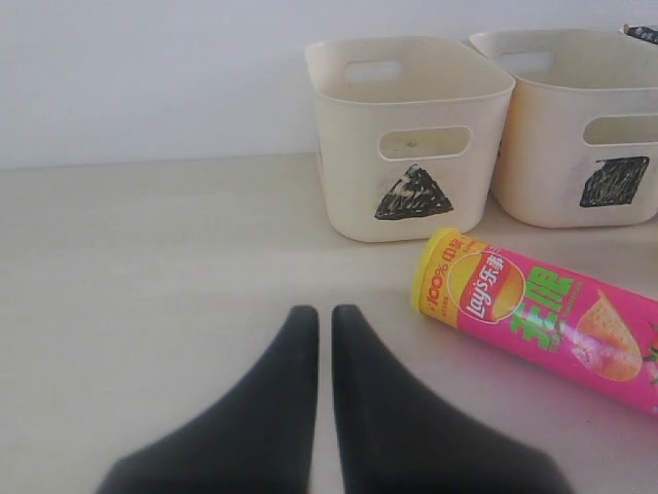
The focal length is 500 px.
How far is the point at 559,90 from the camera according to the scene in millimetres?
417

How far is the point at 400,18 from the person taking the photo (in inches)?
24.01

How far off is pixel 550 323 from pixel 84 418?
30.2 cm

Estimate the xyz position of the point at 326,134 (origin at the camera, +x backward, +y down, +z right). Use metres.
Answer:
(-0.447, -0.079, -0.001)

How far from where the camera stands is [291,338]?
0.321 ft

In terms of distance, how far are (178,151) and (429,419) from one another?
0.659m

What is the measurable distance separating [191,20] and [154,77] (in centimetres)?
8.5

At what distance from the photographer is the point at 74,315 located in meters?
0.415

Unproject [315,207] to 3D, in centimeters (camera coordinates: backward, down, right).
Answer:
(-56.1, -1.8, -1.3)

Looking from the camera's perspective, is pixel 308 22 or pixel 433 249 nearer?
pixel 433 249

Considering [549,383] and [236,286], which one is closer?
[549,383]

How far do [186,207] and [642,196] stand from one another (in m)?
0.460

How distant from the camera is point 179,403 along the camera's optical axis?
13.23 inches

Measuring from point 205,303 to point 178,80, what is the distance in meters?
0.329

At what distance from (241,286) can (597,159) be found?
12.98 inches

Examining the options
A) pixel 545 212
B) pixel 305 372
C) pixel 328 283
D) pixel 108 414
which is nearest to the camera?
pixel 305 372

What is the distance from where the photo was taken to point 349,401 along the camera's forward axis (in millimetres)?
79

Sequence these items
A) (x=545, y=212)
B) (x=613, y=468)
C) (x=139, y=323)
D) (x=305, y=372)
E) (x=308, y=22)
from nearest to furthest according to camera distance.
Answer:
(x=305, y=372) < (x=613, y=468) < (x=139, y=323) < (x=545, y=212) < (x=308, y=22)

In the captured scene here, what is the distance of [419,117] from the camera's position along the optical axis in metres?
0.408

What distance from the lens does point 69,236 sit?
20.53 inches

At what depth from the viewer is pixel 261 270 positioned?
461 millimetres

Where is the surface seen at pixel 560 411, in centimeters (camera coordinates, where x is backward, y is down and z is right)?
(-32.4, 11.9, 14.8)

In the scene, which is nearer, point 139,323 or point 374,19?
point 139,323
